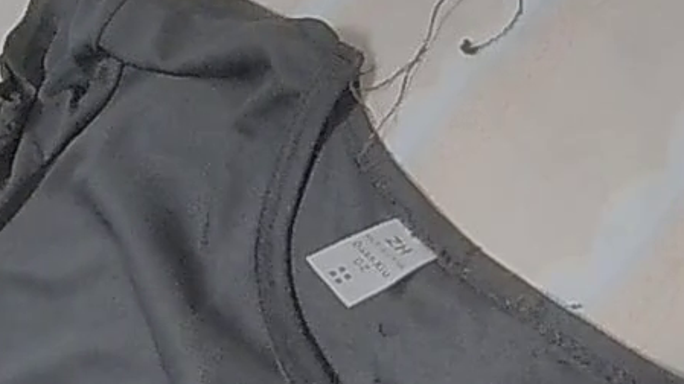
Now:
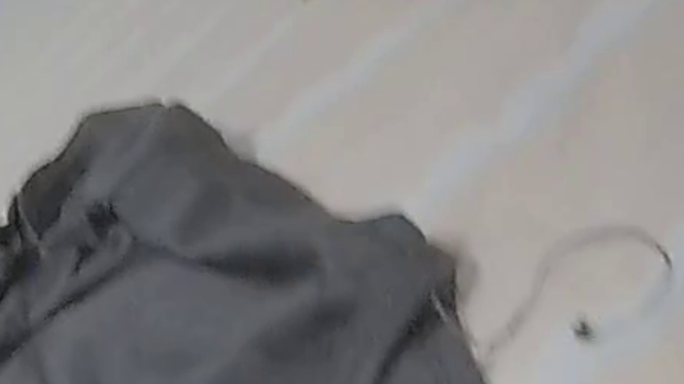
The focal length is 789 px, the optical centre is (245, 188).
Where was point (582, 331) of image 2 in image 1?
[466, 48]
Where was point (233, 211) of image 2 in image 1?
[197, 27]
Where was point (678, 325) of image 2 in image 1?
[526, 33]
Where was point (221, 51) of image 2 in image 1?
out of view
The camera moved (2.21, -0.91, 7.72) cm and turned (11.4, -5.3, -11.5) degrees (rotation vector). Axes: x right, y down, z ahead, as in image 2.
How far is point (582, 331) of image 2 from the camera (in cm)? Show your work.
Same point in image 1: (466, 48)
Lens distortion: too large to triangulate
Depth by eye ~ 15.7 cm
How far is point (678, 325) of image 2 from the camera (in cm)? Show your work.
Same point in image 1: (526, 33)
Lens distortion: too large to triangulate
Depth by eye ~ 14.3 cm
